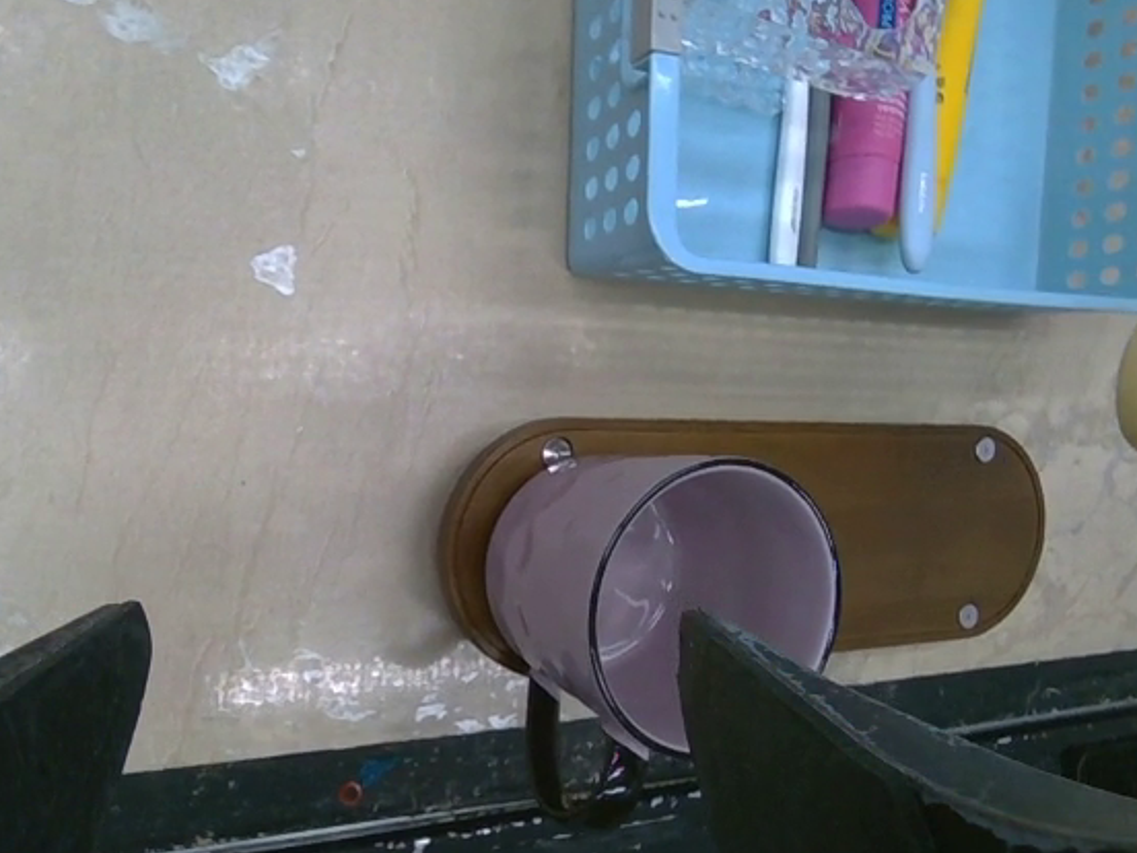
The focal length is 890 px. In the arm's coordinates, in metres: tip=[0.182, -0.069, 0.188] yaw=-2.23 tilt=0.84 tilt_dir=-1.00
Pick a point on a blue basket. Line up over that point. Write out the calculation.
Blue basket: at (1082, 233)
Spot straight below the gripper: (256, 511)
Gap right in the image ≈ 0.390 m
Gap up in the image ≈ 0.125 m
Image right, in the arm's axes = (cos(yaw), sin(yaw)) = (cos(-2.23), sin(-2.23)) = (-0.612, -0.790)
Image up, in the arm's axes = (-sin(yaw), cos(yaw)) = (0.790, -0.612)
Move = gap right × image right + gap up × image up = 0.390 × (-0.612, -0.790) + 0.125 × (0.790, -0.612) = (-0.140, -0.385) m
Goal = tip + move = (0.182, -0.069) + (-0.140, -0.385) = (0.042, -0.454) m
Distance to move = √((-0.140)² + (-0.385)²) = 0.410 m
Already lined up (within 0.02 m)? 0.410 ≥ 0.02, so no
